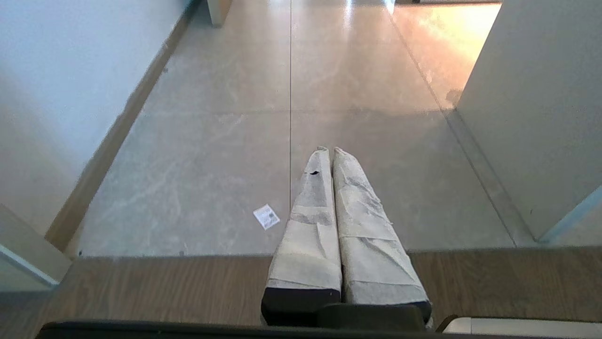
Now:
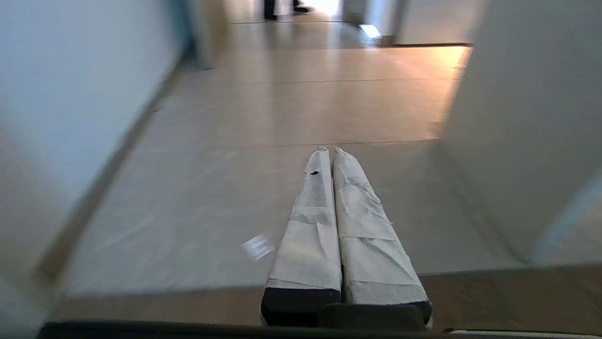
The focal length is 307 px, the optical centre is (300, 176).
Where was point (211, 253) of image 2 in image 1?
[221, 220]
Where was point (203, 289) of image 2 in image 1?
[213, 256]
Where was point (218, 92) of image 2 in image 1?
[227, 53]
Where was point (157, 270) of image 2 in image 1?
[167, 236]
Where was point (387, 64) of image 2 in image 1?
[407, 25]
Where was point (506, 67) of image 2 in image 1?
[543, 31]
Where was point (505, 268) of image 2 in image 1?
[518, 246]
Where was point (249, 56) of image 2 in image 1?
[259, 13]
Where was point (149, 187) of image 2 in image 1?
[158, 152]
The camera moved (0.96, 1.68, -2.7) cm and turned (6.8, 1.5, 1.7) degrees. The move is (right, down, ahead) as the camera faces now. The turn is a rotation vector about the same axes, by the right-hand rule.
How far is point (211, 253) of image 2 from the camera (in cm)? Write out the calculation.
Same point in image 1: (221, 220)
Lens distortion: small
Corrected for the turn = (221, 220) rotated by (-6.8, -1.5, -1.7) degrees = (212, 261)
Disparity in y = 261 - 253 = 8 px, too small to triangulate
Estimated depth ≈ 87.0 cm
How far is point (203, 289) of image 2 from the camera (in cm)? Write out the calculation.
Same point in image 1: (213, 256)
Lens distortion: small
Corrected for the turn = (213, 256) rotated by (-6.8, -1.5, -1.7) degrees = (204, 300)
Disparity in y = 300 - 289 = 11 px
Pixels from centre = 300 - 176 = 124 px
Depth = (focal length · move down - pixels from centre · move ahead) / disparity = (307 · 1.68 - 124 · (-2.7)) / 11 = (515.76 - (-334.8)) / 11 = 850.56 / 11 = 77.3 cm
